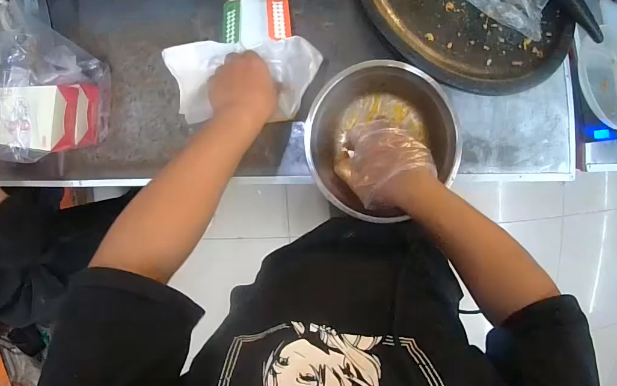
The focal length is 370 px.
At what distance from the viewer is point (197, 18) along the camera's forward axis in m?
0.563

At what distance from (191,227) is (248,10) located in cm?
36.9

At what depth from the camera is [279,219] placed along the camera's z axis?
1.412m

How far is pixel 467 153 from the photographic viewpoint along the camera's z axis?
54.9 cm

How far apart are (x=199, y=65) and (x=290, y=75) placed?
0.136m

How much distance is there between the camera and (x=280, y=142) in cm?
57.5

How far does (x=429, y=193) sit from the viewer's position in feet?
1.356

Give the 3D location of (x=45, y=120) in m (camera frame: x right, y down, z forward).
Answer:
(-0.421, -0.116, 0.482)

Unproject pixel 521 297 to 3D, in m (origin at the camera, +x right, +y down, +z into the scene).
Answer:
(0.238, 0.114, 0.350)

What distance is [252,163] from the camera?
583mm

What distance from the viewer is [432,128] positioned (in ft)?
1.676

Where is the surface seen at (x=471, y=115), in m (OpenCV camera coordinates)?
(0.262, -0.117, 0.542)

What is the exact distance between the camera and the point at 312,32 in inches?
21.37

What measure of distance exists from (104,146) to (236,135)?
0.352m

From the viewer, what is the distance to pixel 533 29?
1.462 ft
